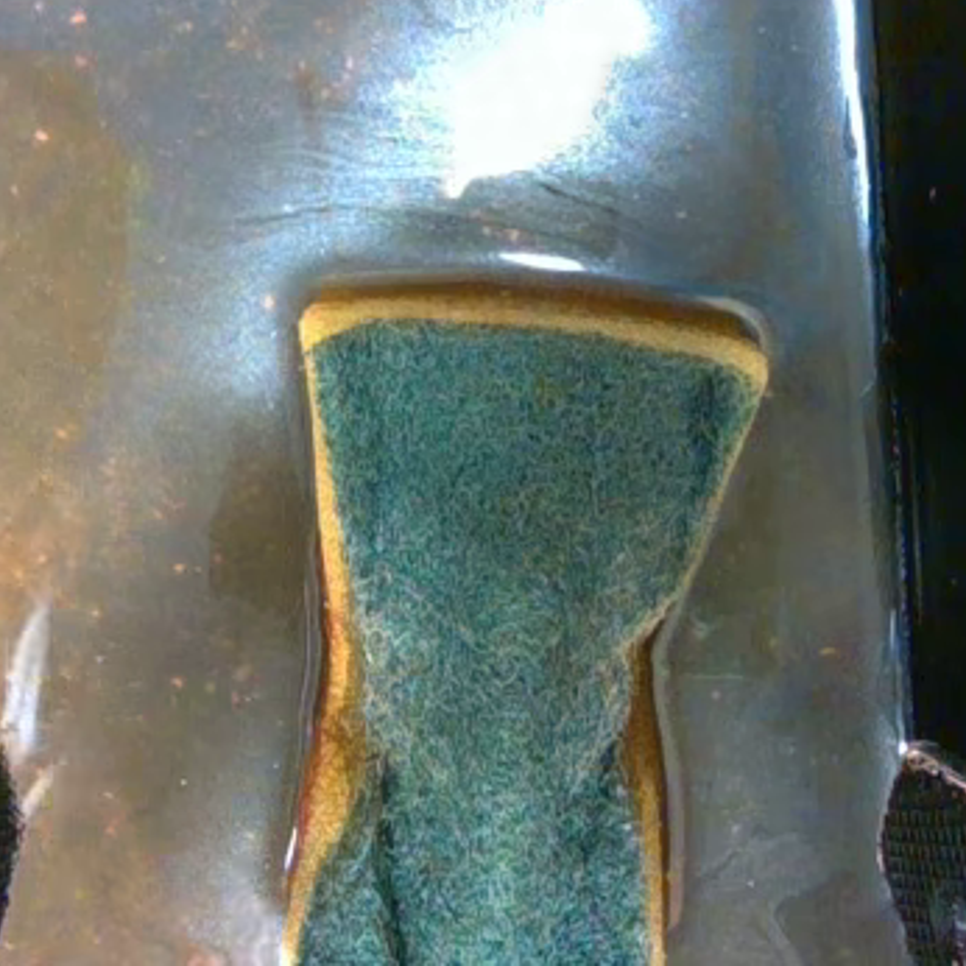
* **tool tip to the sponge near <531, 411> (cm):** 4
